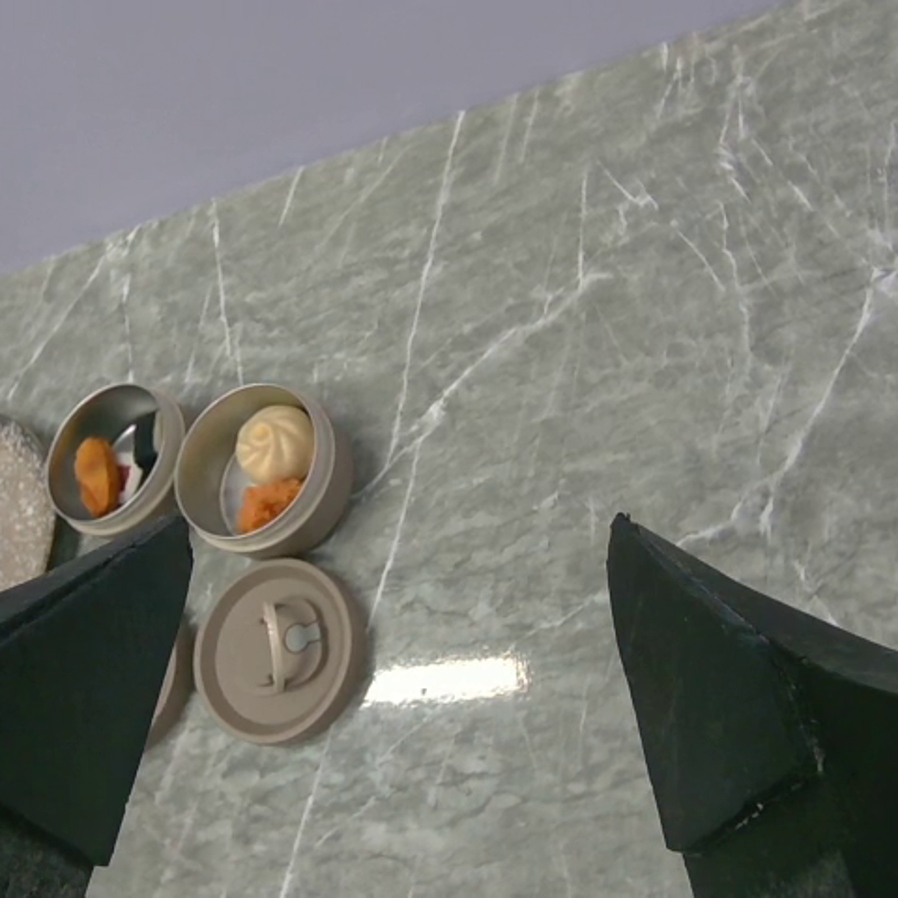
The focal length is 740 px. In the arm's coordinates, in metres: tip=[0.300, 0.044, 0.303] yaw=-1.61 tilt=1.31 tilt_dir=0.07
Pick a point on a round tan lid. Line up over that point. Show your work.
Round tan lid: at (279, 650)
Spot straight below the gripper: (618, 683)
Error right in the image ≈ -0.192 m
Error up in the image ≈ 0.022 m
Image right, in the arm's axes = (cos(yaw), sin(yaw)) = (cos(-1.61), sin(-1.61)) = (-0.039, -0.999)
Image up, in the arm's axes = (-sin(yaw), cos(yaw)) = (0.999, -0.039)
Move = error right × image right + error up × image up = -0.192 × (-0.039, -0.999) + 0.022 × (0.999, -0.039) = (0.029, 0.191) m
Target = tip + move = (0.300, 0.044) + (0.029, 0.191) = (0.329, 0.235) m
Distance to move = √(0.029² + 0.191²) = 0.193 m
Already lined up (within 0.02 m)? 0.193 ≥ 0.02, so no
